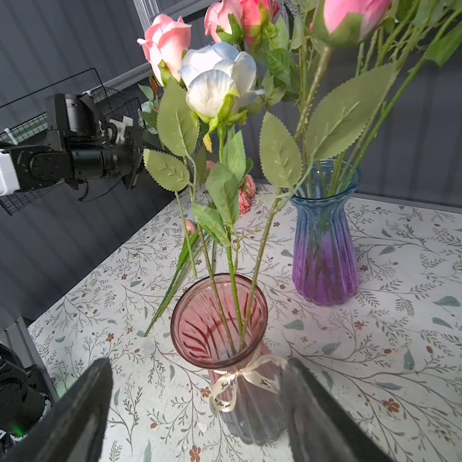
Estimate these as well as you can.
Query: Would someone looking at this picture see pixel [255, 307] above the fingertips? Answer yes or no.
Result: Yes.
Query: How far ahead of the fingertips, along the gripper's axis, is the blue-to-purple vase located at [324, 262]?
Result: 26.4 centimetres.
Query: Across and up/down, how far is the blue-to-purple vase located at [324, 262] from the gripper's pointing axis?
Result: Right: 19.8 centimetres and down: 13.7 centimetres.
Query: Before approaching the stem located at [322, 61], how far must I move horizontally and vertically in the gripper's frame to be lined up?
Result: Right: 8.9 centimetres and up: 10.1 centimetres.
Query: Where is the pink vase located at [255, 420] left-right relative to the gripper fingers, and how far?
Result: Right: 6.9 centimetres.
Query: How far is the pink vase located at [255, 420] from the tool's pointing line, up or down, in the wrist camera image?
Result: Down: 23.1 centimetres.
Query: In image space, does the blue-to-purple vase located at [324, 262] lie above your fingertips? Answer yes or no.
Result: Yes.
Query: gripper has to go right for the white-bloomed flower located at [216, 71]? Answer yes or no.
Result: Yes.
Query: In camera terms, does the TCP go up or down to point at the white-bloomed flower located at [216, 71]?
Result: Up.
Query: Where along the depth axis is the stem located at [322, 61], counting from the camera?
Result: 17.7 centimetres.
